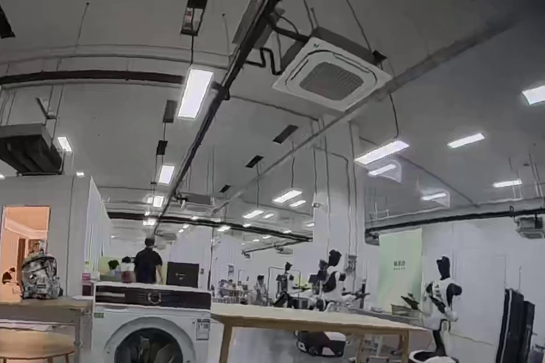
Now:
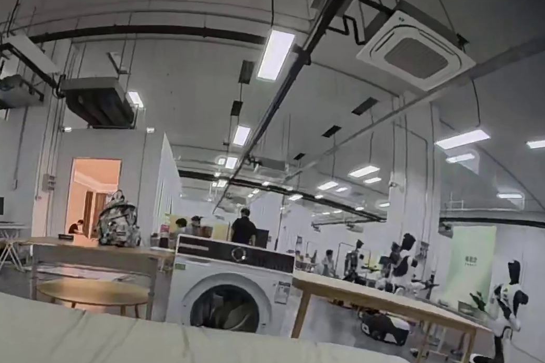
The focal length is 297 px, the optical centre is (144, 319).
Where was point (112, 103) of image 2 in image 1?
[39, 150]
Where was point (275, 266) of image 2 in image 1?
[192, 305]
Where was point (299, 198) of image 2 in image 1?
[227, 228]
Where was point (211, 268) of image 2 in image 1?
[129, 314]
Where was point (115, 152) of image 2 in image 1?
[44, 199]
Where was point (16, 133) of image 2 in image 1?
out of view
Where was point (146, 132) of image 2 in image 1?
[74, 177]
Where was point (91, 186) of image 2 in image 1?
[23, 233]
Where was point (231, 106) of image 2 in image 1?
[156, 146]
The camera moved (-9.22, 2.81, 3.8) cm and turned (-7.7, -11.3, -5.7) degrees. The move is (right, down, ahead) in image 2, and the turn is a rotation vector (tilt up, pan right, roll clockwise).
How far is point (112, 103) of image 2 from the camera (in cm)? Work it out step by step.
In image 1: (39, 150)
Lens distortion: too large to triangulate
Depth by eye ≈ 451.8 cm
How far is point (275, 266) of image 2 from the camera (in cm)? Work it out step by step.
In image 1: (192, 305)
Lens distortion: too large to triangulate
Depth by eye ≈ 131.4 cm
